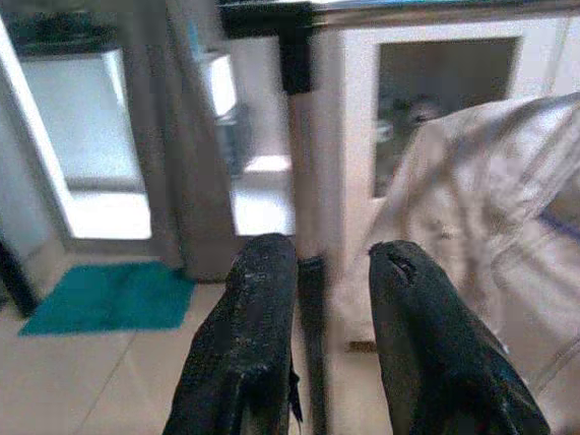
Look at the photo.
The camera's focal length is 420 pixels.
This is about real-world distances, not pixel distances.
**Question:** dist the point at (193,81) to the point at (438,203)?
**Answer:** About 78.9 centimeters apart.

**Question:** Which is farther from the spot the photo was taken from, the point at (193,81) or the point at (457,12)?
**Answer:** The more distant is the point at (193,81).

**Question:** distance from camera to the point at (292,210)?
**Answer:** Looks like 28.7 centimeters.

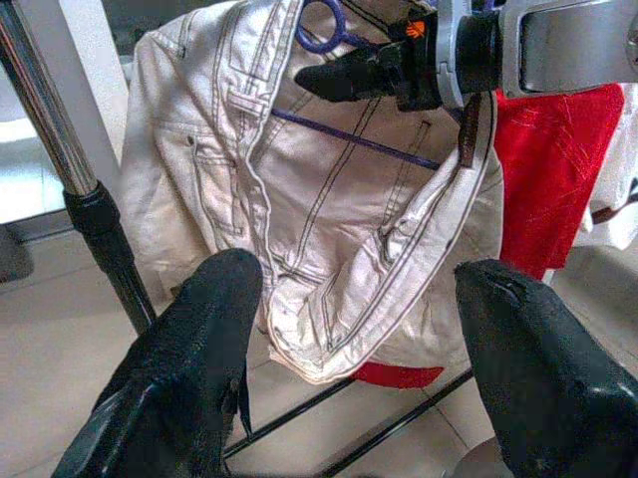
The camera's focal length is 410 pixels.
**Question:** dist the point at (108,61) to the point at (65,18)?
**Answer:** About 8.3 centimeters apart.

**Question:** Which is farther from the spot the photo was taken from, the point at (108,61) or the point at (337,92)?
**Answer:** The more distant is the point at (108,61).

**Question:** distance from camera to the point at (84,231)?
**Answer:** Looks like 30.3 centimeters.

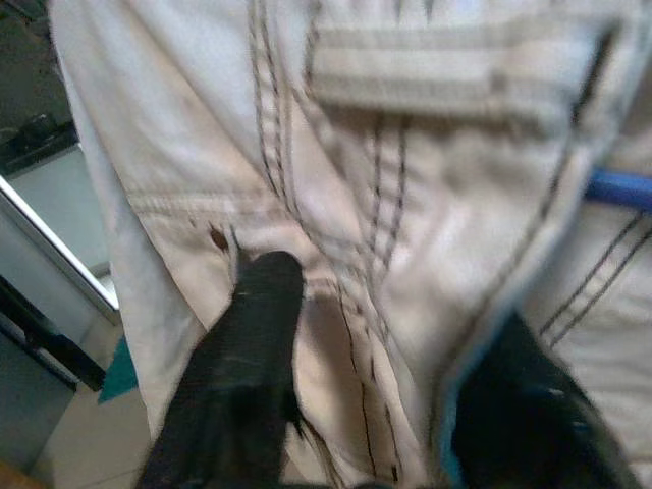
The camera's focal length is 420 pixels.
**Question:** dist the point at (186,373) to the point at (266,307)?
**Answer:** About 1.7 centimeters apart.

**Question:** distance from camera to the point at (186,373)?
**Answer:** Looks like 6.5 centimeters.

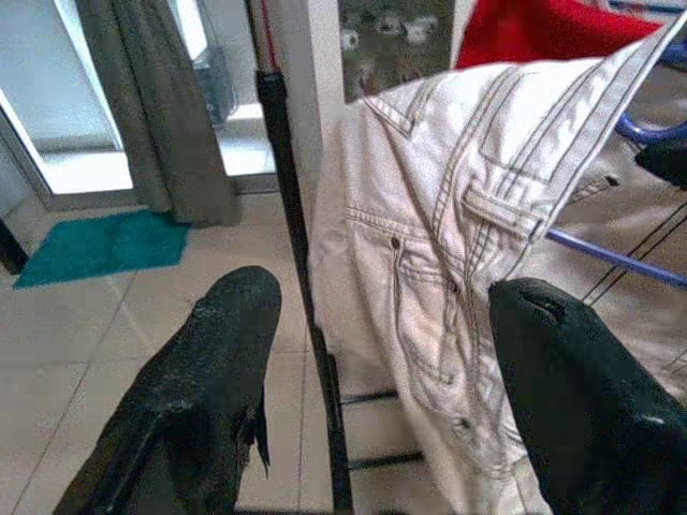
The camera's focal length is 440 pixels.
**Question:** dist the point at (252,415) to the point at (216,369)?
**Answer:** About 1.7 centimeters apart.

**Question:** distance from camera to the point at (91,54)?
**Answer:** Looks like 109.3 centimeters.

